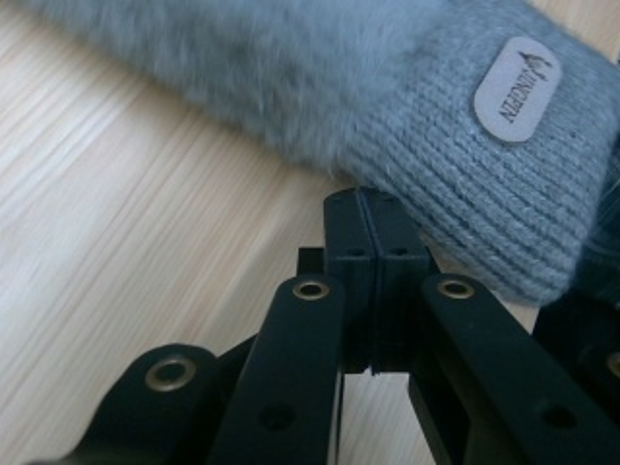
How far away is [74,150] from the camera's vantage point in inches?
4.34

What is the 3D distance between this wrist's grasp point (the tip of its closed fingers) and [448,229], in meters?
0.023

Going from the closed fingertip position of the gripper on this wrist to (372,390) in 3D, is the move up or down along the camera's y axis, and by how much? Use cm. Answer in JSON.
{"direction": "down", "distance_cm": 3.9}

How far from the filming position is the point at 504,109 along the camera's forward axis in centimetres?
11.4

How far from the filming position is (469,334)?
6.3 cm

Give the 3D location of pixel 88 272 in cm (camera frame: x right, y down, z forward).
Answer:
(-5.4, 1.0, 10.4)

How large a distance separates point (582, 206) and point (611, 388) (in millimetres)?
73

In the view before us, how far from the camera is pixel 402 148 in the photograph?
11.3cm

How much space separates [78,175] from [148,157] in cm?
1.7

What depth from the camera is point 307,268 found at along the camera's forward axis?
9.2cm

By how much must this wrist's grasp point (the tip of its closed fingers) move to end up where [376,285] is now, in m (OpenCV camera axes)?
(-0.002, 0.009, -0.028)

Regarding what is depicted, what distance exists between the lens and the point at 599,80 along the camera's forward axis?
0.126 meters

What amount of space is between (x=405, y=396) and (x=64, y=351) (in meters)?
0.084

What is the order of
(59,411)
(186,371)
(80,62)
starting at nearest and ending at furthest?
(186,371), (59,411), (80,62)

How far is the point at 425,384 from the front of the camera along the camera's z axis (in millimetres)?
77

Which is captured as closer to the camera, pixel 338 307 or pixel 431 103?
pixel 338 307

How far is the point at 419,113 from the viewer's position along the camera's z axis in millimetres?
113

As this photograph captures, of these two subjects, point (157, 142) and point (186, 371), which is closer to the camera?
point (186, 371)

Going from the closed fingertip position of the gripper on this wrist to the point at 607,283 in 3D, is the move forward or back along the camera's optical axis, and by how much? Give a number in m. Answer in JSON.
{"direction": "forward", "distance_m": 0.090}

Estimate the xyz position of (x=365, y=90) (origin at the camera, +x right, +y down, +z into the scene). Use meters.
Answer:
(0.015, -0.039, 0.114)

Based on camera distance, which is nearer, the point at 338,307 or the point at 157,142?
the point at 338,307

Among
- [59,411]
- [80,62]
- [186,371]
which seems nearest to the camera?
[186,371]

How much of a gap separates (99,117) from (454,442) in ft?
0.367

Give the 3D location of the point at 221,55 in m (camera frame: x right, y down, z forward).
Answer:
(-0.023, -0.046, 0.110)

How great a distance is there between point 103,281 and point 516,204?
0.107m

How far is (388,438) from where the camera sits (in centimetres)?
10.6

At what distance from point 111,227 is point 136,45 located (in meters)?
0.049
